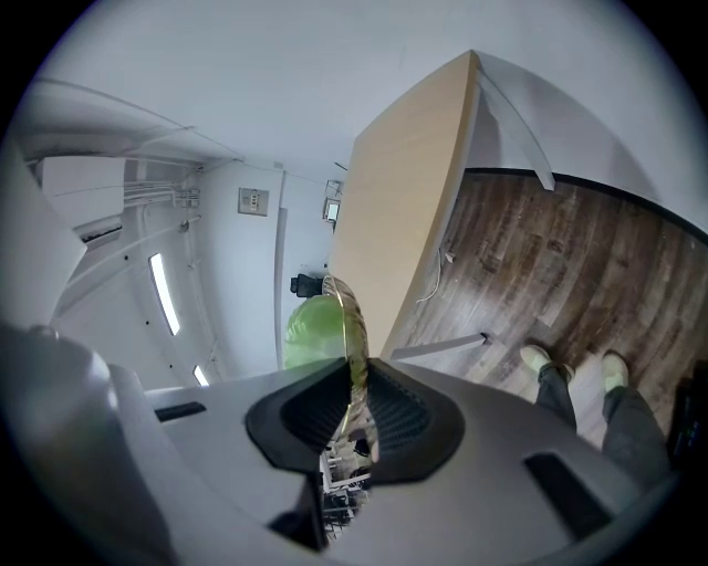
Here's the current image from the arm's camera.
The estimated depth of point 227,199 from the camera is 7.8 feet.
By my estimate, point 379,279 is 1.7 feet from the camera.
The 3D distance between point 355,278 and point 224,360 comes to 18.3 feet.
The z-distance from the camera to point 224,360 is 12.8 feet.
From the camera, point 295,197 is more distant than point 465,222 by 5.8 feet.
